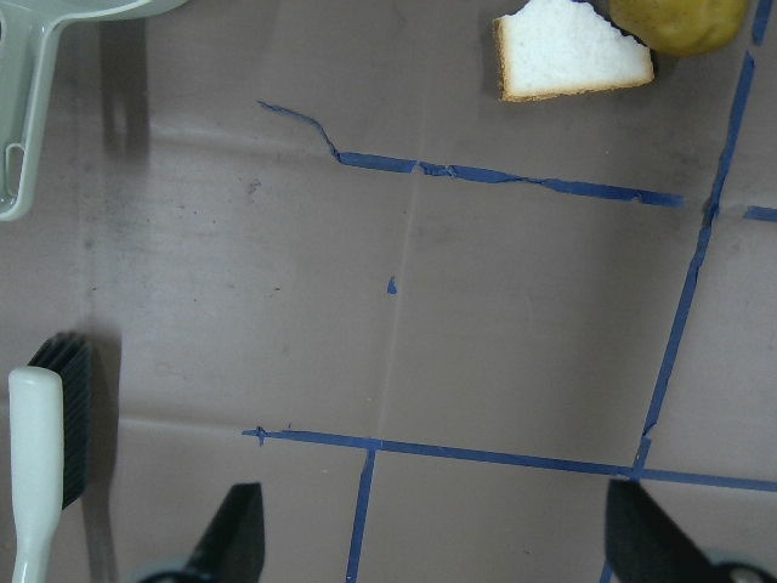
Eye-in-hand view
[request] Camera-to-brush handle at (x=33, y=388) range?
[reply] 16.2 inches.
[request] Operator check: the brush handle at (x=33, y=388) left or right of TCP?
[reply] Left.
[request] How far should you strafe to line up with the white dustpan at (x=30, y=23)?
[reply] Left 9.4 inches.
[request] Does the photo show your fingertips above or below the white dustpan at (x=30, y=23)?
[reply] Below.
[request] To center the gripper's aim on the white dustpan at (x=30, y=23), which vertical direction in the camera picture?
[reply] Up.
